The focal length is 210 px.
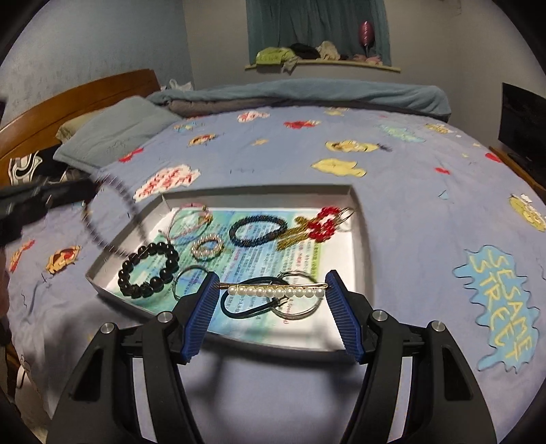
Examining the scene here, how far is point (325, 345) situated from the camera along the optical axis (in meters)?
0.129

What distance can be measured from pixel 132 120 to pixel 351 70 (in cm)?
195.8

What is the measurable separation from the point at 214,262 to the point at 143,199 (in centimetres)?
26.2

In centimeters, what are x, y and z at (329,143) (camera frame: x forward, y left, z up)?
(46.8, -14.2, 19.5)

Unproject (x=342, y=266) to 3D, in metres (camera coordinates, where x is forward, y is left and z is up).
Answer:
(0.184, -0.066, -0.039)

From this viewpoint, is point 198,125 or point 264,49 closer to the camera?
point 198,125

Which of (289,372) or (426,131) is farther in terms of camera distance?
(426,131)

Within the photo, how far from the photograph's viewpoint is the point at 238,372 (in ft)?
0.392

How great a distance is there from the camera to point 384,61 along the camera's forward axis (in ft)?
4.601

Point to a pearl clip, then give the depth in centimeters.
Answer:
(275, 290), 10.9 centimeters

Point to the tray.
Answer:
(361, 222)

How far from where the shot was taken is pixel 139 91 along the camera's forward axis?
3.800 feet

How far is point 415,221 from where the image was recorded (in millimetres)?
216

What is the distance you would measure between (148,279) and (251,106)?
104.3cm

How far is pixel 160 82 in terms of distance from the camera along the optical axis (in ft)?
4.657

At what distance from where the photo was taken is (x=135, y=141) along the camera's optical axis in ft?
2.453

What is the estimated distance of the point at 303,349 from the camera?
0.337 feet

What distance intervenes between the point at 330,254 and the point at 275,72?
2226 millimetres

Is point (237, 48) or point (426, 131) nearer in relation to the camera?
point (426, 131)
